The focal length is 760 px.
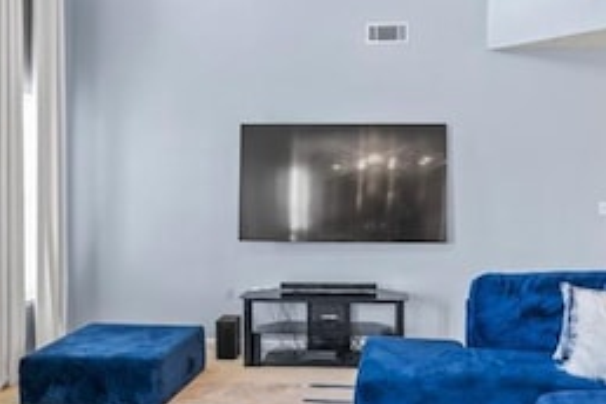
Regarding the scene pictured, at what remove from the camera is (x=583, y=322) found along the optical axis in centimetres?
351

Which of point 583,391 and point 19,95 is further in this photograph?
point 19,95

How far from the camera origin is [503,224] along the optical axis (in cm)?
569

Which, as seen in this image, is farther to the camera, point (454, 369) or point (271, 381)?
point (271, 381)

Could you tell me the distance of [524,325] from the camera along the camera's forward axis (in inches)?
154

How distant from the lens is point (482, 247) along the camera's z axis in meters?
5.72

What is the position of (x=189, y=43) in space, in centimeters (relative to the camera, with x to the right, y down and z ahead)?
(-87, -123, 595)

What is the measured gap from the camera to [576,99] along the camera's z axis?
559cm

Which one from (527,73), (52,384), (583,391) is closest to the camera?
(583,391)

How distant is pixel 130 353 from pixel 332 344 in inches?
63.2

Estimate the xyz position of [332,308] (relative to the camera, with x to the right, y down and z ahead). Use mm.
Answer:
(227, 781, 5632)

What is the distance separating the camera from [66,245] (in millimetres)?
6058

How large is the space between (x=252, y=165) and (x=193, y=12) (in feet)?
4.21

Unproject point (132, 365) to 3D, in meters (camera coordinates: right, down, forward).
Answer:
(-0.96, 0.93, 4.45)

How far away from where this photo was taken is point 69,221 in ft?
20.0

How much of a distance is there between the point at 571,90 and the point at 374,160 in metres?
1.58

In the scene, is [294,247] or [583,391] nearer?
[583,391]

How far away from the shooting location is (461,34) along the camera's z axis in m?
5.68

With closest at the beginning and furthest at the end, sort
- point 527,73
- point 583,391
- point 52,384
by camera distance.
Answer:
point 583,391
point 52,384
point 527,73

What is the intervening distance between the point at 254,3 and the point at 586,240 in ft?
10.2

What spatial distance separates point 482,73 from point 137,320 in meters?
3.29

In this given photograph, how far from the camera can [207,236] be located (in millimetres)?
5986

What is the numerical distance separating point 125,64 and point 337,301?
8.08 feet
